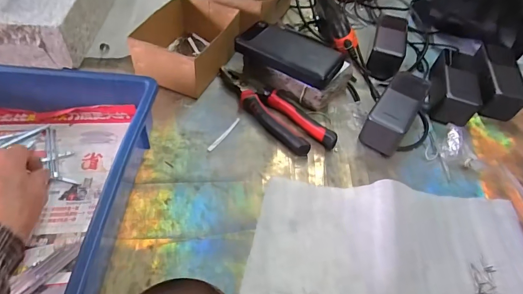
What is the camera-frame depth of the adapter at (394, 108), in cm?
50.1
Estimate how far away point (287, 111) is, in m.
0.495
